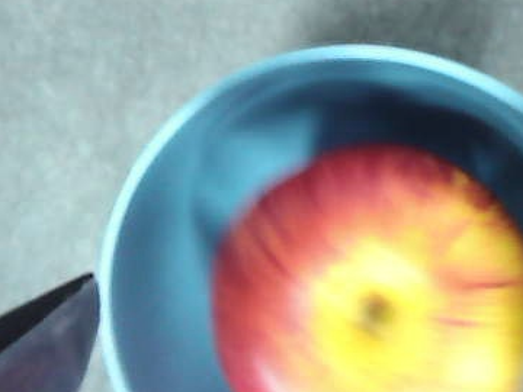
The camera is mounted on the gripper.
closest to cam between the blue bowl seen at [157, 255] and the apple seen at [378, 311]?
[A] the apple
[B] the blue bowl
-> [A]
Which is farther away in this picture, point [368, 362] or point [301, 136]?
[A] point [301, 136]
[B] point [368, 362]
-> [A]
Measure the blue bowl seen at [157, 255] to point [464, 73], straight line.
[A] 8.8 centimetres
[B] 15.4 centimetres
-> [A]
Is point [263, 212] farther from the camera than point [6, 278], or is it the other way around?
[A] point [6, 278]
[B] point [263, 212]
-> [A]
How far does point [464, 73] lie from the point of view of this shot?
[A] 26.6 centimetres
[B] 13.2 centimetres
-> [B]
